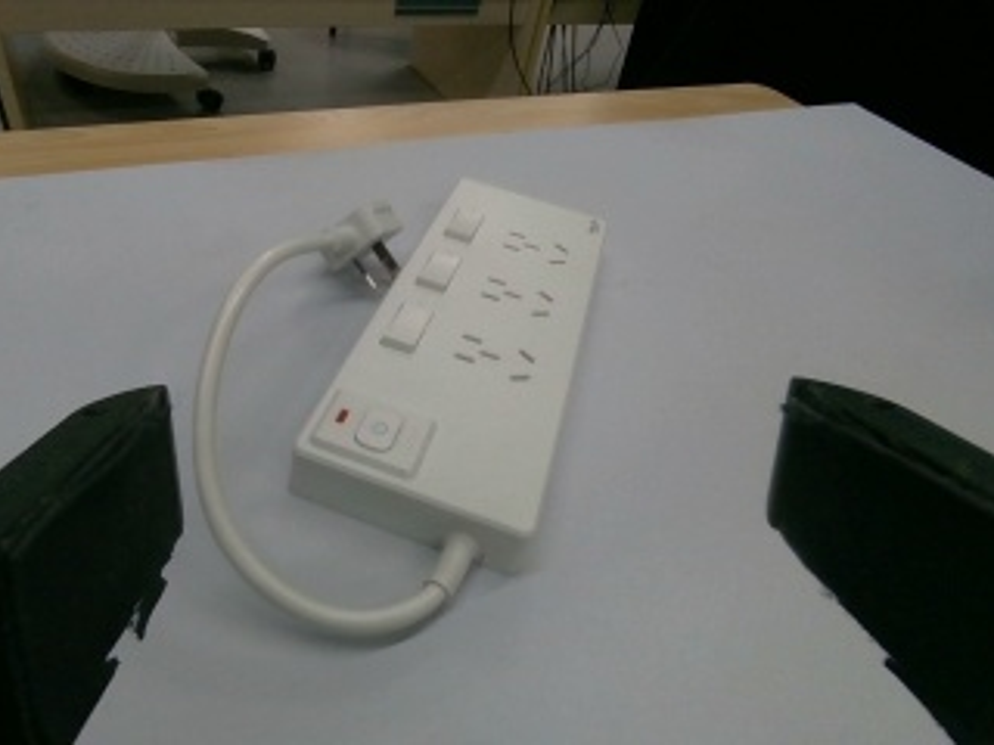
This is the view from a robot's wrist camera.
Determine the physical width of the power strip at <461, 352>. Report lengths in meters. 0.085 m
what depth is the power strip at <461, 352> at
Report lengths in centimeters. 27.2 cm
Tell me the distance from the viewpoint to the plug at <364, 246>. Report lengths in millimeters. 311 mm
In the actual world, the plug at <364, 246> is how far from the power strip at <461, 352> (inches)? 3.0 in
